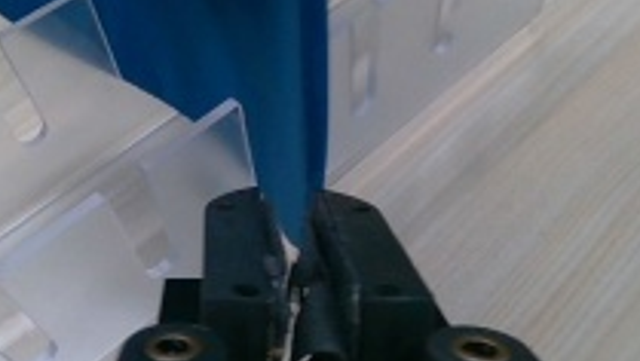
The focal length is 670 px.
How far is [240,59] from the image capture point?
6.05 inches

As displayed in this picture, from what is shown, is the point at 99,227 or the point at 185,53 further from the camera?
the point at 185,53

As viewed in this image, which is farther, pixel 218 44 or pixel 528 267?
pixel 528 267

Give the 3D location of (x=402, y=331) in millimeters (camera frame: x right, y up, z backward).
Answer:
(10, -18, -80)

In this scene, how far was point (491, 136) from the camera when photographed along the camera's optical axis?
0.242 meters

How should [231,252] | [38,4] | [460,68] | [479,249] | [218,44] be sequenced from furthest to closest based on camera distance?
[460,68] → [479,249] → [38,4] → [218,44] → [231,252]

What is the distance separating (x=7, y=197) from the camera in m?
0.198

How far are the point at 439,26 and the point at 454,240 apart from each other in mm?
67

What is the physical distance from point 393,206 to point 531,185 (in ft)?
0.151

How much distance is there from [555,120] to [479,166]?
1.40 inches

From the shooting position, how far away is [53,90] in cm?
19.2

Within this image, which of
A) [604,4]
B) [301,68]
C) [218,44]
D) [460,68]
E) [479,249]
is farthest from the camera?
[604,4]

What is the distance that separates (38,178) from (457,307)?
0.136m

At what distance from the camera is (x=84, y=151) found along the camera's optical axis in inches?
8.40

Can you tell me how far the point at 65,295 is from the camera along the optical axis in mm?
146

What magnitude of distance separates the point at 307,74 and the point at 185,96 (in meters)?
0.067

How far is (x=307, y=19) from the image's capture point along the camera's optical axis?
0.129m

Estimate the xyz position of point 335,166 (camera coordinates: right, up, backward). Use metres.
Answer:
(0.004, 0.004, -0.222)

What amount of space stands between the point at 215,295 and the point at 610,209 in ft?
0.580

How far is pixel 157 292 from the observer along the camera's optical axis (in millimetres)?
176

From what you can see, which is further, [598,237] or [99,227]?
[598,237]

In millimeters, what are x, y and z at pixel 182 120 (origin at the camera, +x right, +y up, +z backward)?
(-50, 22, -238)

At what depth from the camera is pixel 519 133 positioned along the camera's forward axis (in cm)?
24.4
